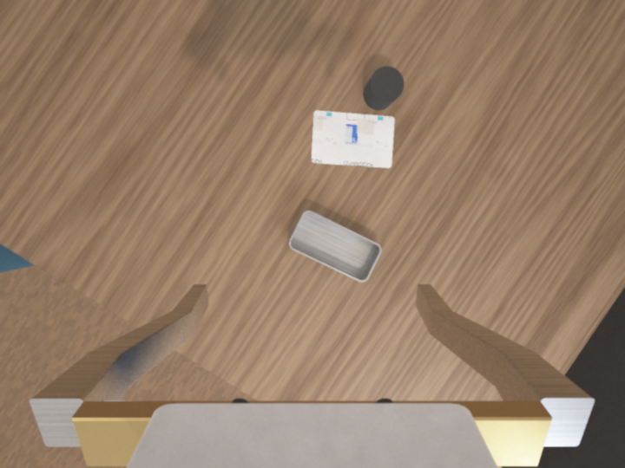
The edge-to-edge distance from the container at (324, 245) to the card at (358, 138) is 5.0cm.
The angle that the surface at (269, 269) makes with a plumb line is 90 degrees.
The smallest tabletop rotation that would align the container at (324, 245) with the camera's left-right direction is 26 degrees.
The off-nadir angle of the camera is 6 degrees.
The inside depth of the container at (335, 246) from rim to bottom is 1.7cm.
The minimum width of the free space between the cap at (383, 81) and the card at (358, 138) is 0.5cm.
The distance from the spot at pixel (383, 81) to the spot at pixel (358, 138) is 5.9cm.
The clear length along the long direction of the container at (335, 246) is 8.7cm.
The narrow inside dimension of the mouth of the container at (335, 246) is 4.0cm.
